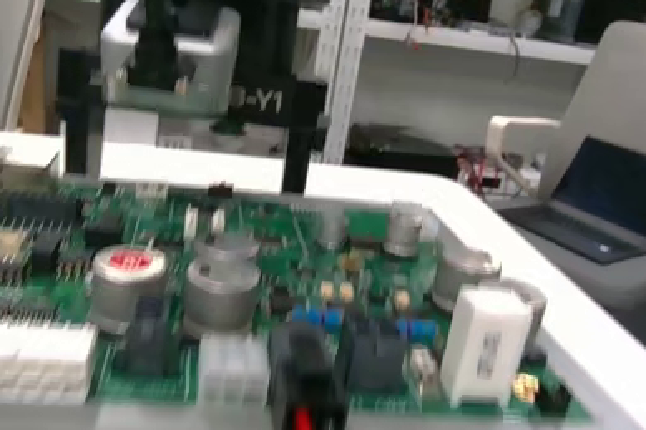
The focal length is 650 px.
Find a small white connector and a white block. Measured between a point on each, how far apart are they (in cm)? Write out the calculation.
Small white connector: at (223, 369), depth ≈ 13.7 cm
White block: at (487, 344), depth ≈ 14.5 cm
Difference across the image ≈ 5.8 cm
Depth difference = 14.5 − 13.7 = 0.8 cm
Total distance = √(difference across the image² + depth difference²) = √(5.8² + 0.8²) = 5.9 cm
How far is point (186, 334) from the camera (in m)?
0.161
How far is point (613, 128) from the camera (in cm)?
167.2
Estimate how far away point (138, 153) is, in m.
0.834
